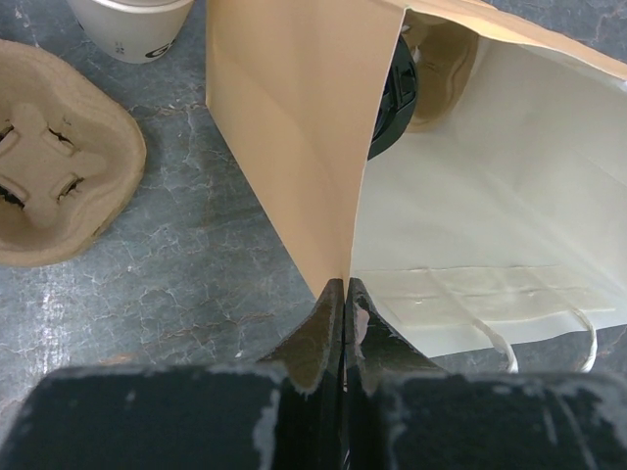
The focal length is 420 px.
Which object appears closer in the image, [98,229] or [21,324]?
[98,229]

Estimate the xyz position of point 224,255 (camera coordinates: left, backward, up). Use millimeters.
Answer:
(70, -344, -16)

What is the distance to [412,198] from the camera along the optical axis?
1.109ft

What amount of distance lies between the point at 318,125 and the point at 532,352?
0.456m

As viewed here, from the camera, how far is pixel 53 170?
0.271 meters

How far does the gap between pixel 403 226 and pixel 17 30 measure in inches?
11.74

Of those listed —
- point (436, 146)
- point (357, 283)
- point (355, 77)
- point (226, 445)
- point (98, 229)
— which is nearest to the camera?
point (226, 445)

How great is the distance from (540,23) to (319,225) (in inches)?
19.36

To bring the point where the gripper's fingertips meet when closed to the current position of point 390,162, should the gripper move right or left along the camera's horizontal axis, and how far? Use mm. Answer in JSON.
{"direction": "right", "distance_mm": 52}

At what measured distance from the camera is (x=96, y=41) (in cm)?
29.8

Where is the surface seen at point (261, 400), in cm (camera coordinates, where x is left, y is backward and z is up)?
(0.4, -3.2, -1.2)

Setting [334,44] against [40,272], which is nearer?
[334,44]

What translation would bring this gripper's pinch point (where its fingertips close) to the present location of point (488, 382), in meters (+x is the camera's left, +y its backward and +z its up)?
(-0.002, 0.118, 0.008)

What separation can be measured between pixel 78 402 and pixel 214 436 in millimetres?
11

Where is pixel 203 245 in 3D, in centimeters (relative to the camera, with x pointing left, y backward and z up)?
(8.5, -33.8, -0.8)

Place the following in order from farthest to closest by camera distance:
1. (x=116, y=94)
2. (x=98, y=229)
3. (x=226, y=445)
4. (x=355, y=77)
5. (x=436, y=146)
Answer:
(x=436, y=146) → (x=116, y=94) → (x=98, y=229) → (x=355, y=77) → (x=226, y=445)

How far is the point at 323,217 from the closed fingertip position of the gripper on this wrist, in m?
0.026

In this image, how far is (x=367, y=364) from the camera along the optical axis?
75 mm

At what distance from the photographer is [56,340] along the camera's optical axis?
302 millimetres

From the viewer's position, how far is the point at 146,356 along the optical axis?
12.69 inches

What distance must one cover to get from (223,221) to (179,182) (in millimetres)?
44

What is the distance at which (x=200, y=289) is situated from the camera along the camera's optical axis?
1.105 feet

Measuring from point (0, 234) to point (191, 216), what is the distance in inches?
4.90

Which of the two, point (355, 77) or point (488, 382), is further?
point (355, 77)

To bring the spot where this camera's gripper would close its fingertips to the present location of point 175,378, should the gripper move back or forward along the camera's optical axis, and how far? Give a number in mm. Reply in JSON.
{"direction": "back", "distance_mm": 115}

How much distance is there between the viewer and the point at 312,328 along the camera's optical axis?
0.098m

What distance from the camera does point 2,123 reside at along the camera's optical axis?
10.28 inches
